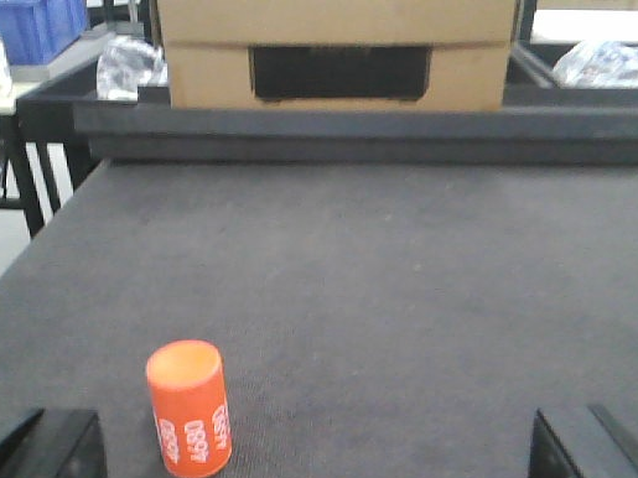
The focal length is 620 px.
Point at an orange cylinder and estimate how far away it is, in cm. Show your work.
Pixel: (186, 368)
Endpoints: (155, 414), (227, 405)
Apparent span = √((227 - 155)² + (414 - 405)²) = 73 px
Real span ≈ 4.5 cm
Distance from the camera = focal length · real span / apparent span = 620 · 4.5 / 73 = 38.2 cm
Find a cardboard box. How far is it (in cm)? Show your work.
Pixel: (239, 55)
Endpoints: (166, 55), (507, 55)
Apparent span = 507 - 166 = 341 px
Real span ≈ 45.6 cm
Distance from the camera = focal length · real span / apparent span = 620 · 45.6 / 341 = 82.9 cm
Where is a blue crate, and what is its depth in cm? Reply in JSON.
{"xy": [37, 27], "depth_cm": 139.2}
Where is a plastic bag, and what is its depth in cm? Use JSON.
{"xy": [596, 65], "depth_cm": 152.4}
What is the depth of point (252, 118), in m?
0.839
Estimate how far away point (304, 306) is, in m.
0.573
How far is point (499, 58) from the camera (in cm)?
83.7
